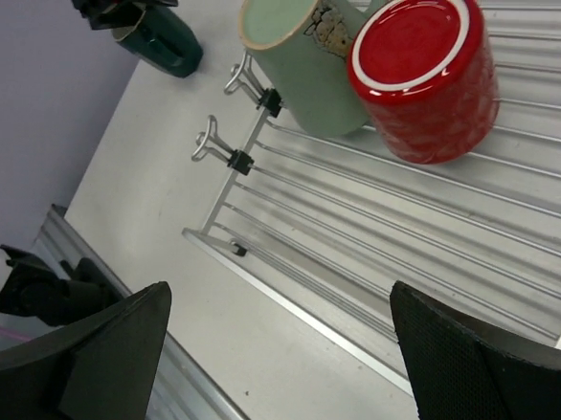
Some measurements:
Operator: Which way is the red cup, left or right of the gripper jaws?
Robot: Right
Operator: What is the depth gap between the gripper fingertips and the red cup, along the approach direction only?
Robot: 12.9 cm
